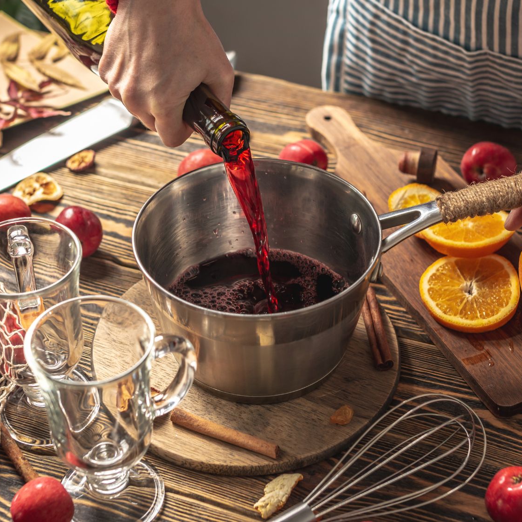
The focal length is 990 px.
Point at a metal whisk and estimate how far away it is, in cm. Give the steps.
Pixel: (401, 462)
Edge pixels: (273, 520), (480, 420)
Apparent span = √((480 - 273)² + (520 - 420)²) = 230 px
Physical span ≈ 14.8 cm
Depth = focal length × physical span / apparent span = 990 × 14.8 / 230 = 63.7 cm
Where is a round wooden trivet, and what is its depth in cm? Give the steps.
Pixel: (274, 419)
Edge pixels: (154, 428), (391, 396)
Apparent span = √((391 - 154)² + (428 - 396)²) = 239 px
Physical span ≈ 15.8 cm
Depth = focal length × physical span / apparent span = 990 × 15.8 / 239 = 65.4 cm
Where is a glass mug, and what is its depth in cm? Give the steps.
Pixel: (16, 301)
Edge pixels: (21, 444), (23, 217)
Apparent span = √((23 - 21)² + (444 - 217)²) = 227 px
Physical span ≈ 14.8 cm
Depth = focal length × physical span / apparent span = 990 × 14.8 / 227 = 64.5 cm
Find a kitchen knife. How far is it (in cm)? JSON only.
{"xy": [39, 153], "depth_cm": 87.3}
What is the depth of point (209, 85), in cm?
65.9
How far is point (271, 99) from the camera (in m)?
0.961
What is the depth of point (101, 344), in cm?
69.4
